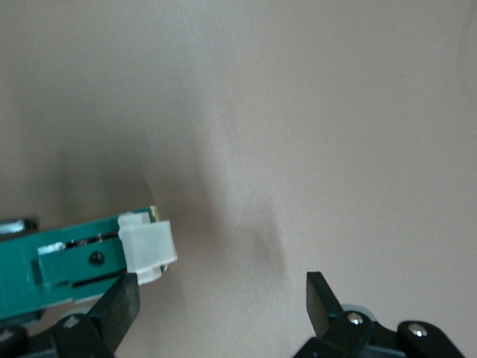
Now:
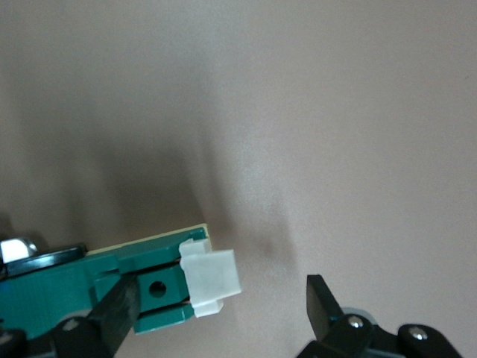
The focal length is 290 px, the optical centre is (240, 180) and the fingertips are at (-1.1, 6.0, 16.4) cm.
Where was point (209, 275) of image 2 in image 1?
[145, 244]
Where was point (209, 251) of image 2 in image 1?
[147, 222]
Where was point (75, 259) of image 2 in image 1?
[24, 234]
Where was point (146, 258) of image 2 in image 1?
[86, 229]
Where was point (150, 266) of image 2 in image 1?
[91, 237]
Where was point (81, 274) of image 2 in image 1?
[26, 247]
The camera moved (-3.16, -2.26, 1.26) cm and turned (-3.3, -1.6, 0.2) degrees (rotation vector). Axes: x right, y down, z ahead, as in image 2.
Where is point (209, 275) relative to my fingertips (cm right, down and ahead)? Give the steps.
Match in image 1: (145, 244)
Lens distortion: small
Without the rotation = (145, 244) rotated by (3.3, 1.6, -0.2) degrees = (155, 227)
Disparity in x = 155 - 209 = -54 px
Pixels from centre = 155 - 240 = -85 px
Depth = (focal length × move right - pixels from centre × move ahead) / disparity = (290 × (-3.16) - (-85) × 1.26) / (-54) = (-916.4 - (-107.1)) / (-54) = -809.3 / (-54) = 15.0 cm
Right of the camera = (x - centre x) × depth / focal length = (209 - 240) × 15.0 / 290 = -1.6 cm
Down from the camera = (y - centre y) × depth / focal length = (275 - 180) × 15.0 / 290 = 4.9 cm
From the fingertips = (right, down, depth) - fingertips = (-1.6, 4.9, 15.0) - (-1.1, 6.0, 16.4) = (-0.5, -1.1, -1.4) cm
Between the fingers? maybe
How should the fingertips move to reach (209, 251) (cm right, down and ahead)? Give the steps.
Match in image 1: (147, 222)
Lens distortion: small
Without the rotation = (147, 222) rotated by (3.3, 1.6, -0.2) degrees = (157, 205)
Disparity in x = 157 - 209 = -52 px
Pixels from centre = 157 - 240 = -83 px
Depth = (focal length × move right - pixels from centre × move ahead) / disparity = (290 × (-3.16) - (-83) × 1.26) / (-52) = (-916.4 - (-104.58)) / (-52) = -811.82 / (-52) = 15.6 cm
Right of the camera = (x - centre x) × depth / focal length = (209 - 240) × 15.6 / 290 = -1.7 cm
Down from the camera = (y - centre y) × depth / focal length = (251 - 180) × 15.6 / 290 = 3.8 cm
From the fingertips = (right, down, depth) - fingertips = (-1.7, 3.8, 15.6) - (-1.1, 6.0, 16.4) = (-0.6, -2.2, -0.8) cm
Between the fingers? no
